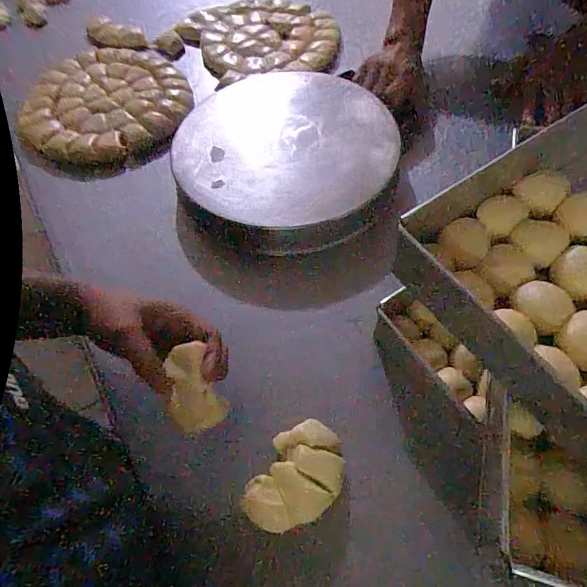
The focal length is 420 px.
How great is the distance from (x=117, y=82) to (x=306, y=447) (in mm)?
678

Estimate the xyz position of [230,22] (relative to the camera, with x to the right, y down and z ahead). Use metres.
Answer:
(-0.122, -0.528, 0.824)

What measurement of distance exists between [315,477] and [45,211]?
53.7 centimetres

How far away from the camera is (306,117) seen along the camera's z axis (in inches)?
23.24

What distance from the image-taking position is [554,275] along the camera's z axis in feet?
1.082

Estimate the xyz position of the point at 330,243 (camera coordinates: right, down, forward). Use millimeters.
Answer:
(43, -60, 502)

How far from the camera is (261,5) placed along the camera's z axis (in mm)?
827

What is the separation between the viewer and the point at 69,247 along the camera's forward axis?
0.602 m

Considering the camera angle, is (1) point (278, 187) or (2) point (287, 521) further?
(1) point (278, 187)

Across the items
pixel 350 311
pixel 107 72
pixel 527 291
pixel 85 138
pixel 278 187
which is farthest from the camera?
pixel 107 72

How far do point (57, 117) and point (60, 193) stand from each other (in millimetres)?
149

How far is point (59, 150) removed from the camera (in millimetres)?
647

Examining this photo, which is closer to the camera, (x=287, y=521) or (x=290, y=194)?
(x=287, y=521)

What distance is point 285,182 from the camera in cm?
52.9

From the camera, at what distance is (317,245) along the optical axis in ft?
1.650

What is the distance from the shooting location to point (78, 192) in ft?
2.094

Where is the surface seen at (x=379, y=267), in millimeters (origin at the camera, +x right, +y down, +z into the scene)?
(100, -30, 491)

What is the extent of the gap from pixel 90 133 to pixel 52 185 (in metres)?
0.099

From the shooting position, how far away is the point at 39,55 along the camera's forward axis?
2.635ft

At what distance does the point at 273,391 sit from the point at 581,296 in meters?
0.282

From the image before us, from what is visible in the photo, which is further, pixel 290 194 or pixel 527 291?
pixel 290 194

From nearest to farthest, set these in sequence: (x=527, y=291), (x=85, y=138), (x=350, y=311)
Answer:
(x=527, y=291) → (x=350, y=311) → (x=85, y=138)

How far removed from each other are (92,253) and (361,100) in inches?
17.29
